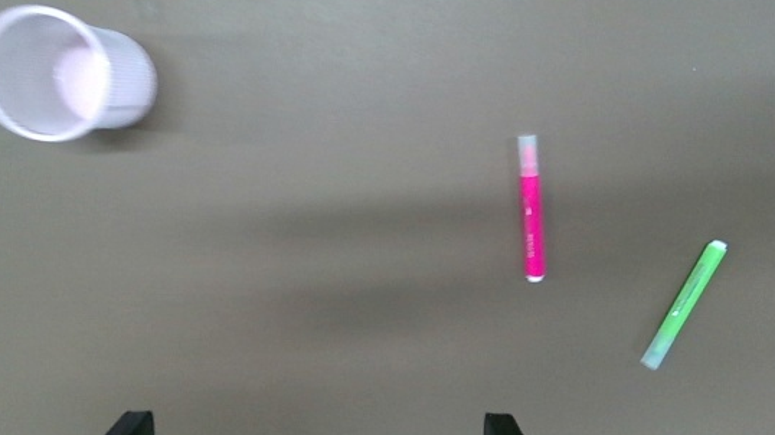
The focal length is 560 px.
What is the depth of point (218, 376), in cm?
52.9
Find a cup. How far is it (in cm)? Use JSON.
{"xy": [55, 78], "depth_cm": 46.0}
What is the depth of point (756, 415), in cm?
54.0
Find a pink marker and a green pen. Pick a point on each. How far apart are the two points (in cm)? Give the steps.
Pink marker: pixel (532, 208), depth ≈ 48.9 cm
Green pen: pixel (712, 255), depth ≈ 49.5 cm
Difference in the image plane ≈ 16.9 cm
Depth difference = 49.5 - 48.9 = 0.6 cm
Straight-line distance = √(difference in the image plane² + depth difference²) = √(16.9² + 0.6²) = 16.9 cm
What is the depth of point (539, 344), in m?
0.52
